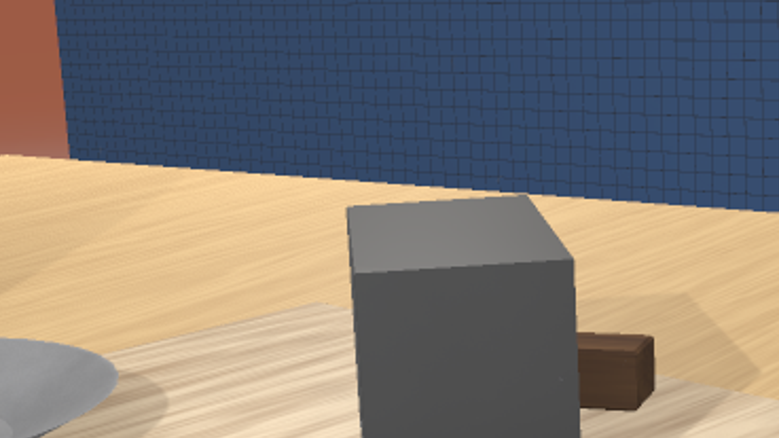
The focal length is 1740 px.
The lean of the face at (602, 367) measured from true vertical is 0 deg.
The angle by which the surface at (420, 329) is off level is 90 deg.
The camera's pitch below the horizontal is 10 deg.
